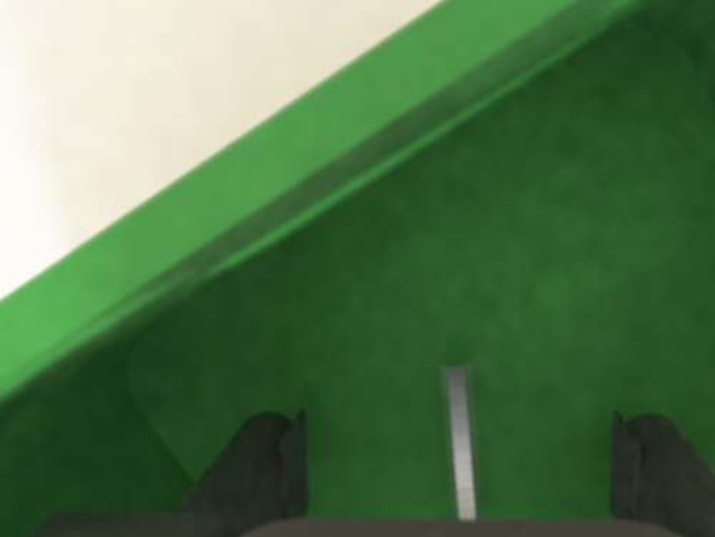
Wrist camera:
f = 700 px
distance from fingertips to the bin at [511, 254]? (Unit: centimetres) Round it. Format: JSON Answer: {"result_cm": 4}
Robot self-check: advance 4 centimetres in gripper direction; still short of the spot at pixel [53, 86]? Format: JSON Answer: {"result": false}
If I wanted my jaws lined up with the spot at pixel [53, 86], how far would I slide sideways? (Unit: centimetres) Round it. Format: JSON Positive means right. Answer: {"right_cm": -8}
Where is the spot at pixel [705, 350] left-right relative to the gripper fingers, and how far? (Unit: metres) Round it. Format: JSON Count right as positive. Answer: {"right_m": 0.05}
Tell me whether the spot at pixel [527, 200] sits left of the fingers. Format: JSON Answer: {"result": false}
